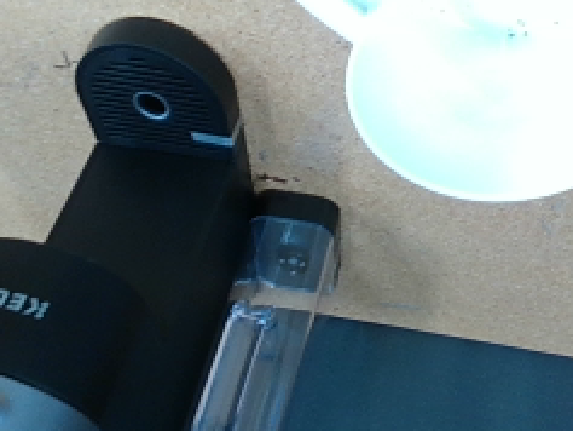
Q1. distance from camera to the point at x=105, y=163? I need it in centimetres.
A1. roughly 60.4 centimetres

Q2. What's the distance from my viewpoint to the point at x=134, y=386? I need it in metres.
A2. roughly 0.454 metres

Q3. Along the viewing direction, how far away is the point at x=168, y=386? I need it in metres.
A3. roughly 0.510 metres

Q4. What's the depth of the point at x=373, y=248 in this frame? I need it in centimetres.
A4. roughly 69.5 centimetres

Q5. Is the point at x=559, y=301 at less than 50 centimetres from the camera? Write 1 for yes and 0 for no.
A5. 0

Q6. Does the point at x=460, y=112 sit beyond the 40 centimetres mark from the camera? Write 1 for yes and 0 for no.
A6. 0

